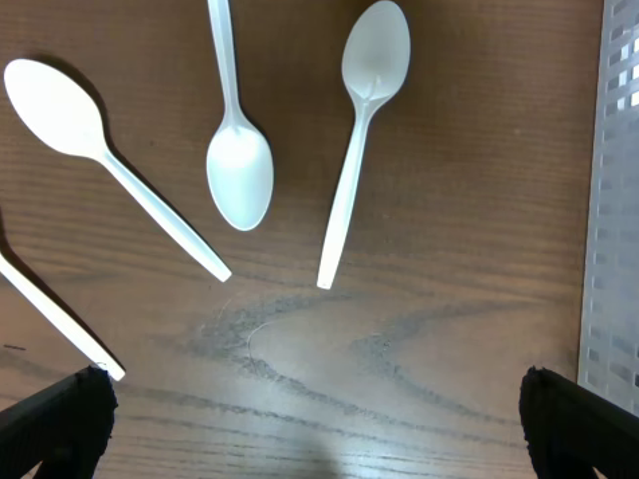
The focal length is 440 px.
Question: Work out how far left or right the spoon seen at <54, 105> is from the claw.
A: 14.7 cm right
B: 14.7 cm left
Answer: B

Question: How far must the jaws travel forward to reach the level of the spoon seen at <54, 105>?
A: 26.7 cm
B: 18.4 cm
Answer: B

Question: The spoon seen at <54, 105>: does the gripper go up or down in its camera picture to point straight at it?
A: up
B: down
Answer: A

